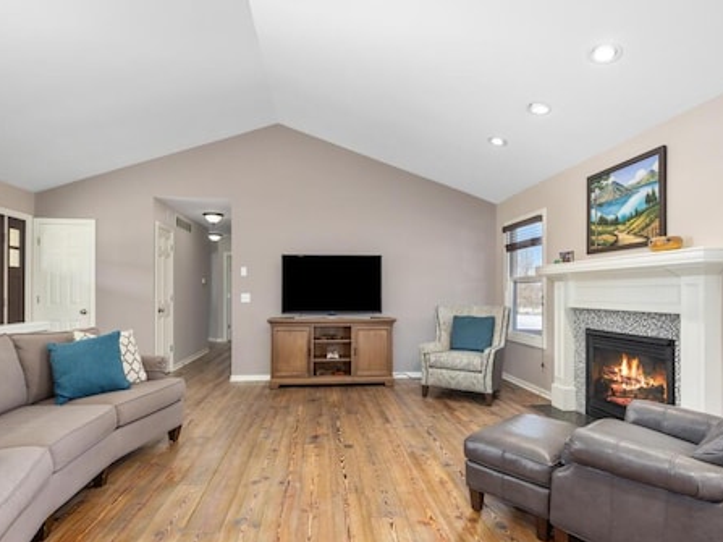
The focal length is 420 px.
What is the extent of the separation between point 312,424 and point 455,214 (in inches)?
132

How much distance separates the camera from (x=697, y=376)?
260 centimetres

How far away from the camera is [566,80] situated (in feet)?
9.63

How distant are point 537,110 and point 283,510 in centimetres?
328

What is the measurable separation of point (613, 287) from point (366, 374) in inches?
106

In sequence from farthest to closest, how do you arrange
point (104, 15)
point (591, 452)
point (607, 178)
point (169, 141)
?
1. point (169, 141)
2. point (607, 178)
3. point (104, 15)
4. point (591, 452)

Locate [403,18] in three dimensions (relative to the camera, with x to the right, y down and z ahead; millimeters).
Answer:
(260, -1565, 2747)

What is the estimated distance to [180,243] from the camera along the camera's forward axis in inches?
253

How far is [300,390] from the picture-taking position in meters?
4.74

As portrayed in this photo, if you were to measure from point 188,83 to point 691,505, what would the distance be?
4.45 m

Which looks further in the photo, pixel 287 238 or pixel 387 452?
pixel 287 238

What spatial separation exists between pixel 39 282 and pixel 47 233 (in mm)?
598

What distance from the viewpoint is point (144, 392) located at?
2.72m

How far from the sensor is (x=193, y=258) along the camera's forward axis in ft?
23.4

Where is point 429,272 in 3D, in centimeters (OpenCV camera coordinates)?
(88, 4, 556)

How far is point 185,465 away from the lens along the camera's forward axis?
2676 millimetres

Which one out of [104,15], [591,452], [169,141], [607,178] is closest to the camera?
[591,452]

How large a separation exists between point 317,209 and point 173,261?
234cm

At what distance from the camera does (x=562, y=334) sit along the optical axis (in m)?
3.99

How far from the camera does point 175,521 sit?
201 cm

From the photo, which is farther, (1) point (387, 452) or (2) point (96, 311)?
(2) point (96, 311)

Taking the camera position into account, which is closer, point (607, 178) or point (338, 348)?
point (607, 178)

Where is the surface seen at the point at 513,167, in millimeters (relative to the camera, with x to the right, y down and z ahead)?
(1576, -1061, 4497)
